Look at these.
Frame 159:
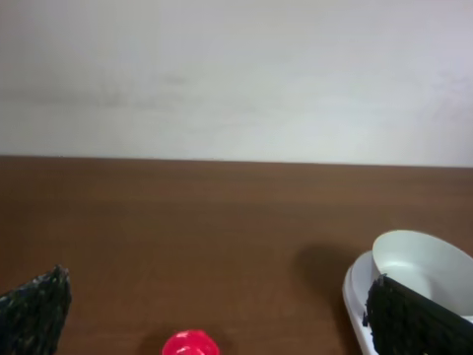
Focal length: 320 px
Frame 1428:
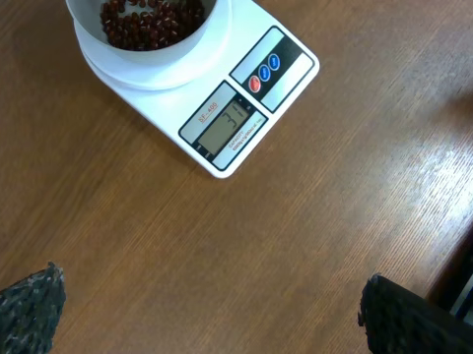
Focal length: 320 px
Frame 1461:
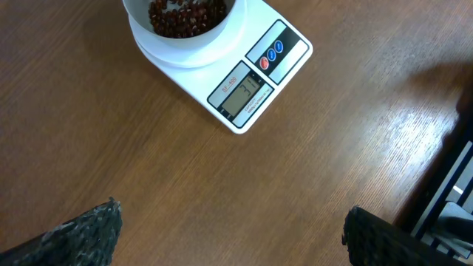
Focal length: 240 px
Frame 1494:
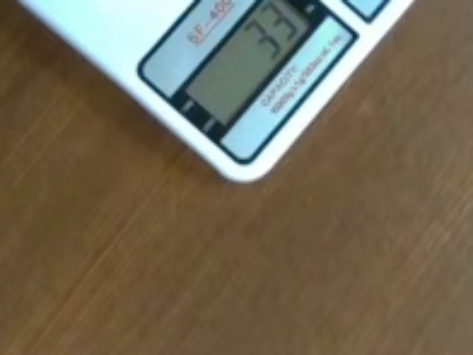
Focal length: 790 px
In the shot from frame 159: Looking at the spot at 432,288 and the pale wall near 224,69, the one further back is the pale wall near 224,69.
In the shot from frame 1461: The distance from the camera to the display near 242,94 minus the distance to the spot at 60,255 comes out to twenty-three centimetres.
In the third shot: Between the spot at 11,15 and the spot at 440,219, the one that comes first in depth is the spot at 440,219.
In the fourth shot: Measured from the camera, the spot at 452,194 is thirty-one centimetres away.
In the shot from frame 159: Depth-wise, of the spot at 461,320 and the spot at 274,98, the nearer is the spot at 461,320.
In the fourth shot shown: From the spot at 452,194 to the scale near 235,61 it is ten centimetres.
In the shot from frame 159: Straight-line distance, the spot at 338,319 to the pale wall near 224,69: forty-five centimetres.
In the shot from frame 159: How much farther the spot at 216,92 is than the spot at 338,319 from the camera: twenty-three centimetres.
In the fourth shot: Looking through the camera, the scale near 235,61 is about thirty centimetres away.
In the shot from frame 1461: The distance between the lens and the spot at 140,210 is thirty centimetres.
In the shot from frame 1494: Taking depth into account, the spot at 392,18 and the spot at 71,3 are twelve centimetres apart.
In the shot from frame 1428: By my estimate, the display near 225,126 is thirty centimetres from the camera.
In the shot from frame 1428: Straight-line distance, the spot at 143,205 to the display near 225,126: eleven centimetres.
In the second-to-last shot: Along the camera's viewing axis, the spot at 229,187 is thirty centimetres out.
